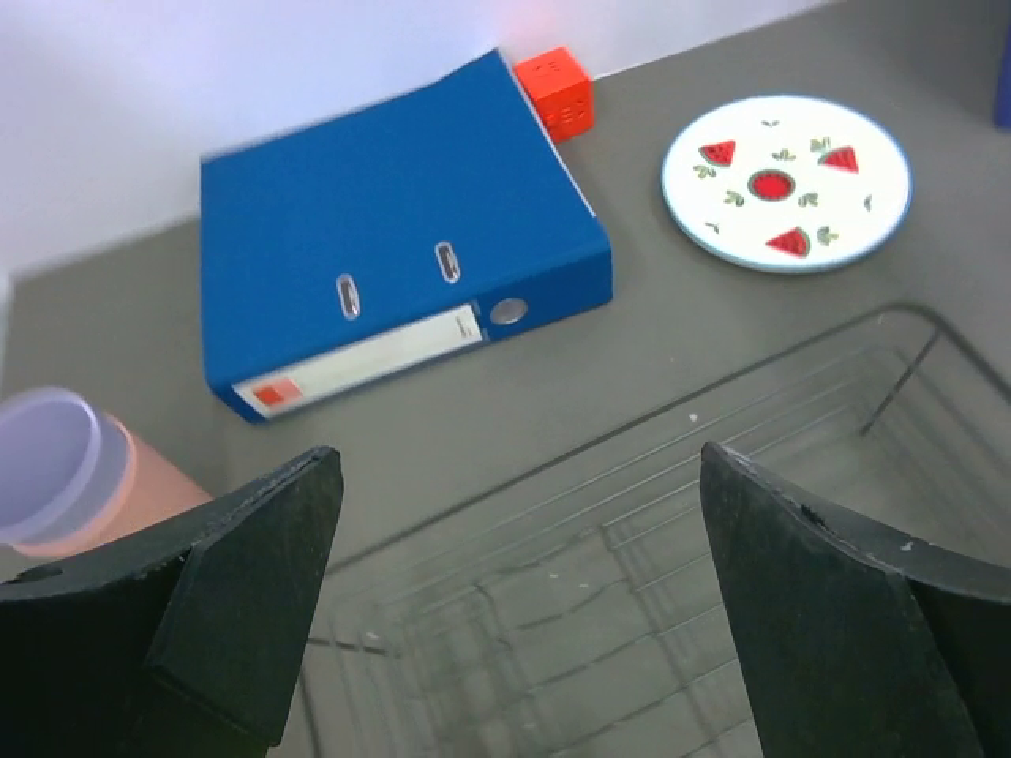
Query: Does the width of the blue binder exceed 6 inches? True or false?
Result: True.
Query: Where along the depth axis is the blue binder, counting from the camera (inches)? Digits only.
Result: 18.9
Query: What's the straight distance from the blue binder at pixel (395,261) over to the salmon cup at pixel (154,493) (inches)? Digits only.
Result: 9.1
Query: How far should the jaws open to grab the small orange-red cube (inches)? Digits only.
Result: 2.3
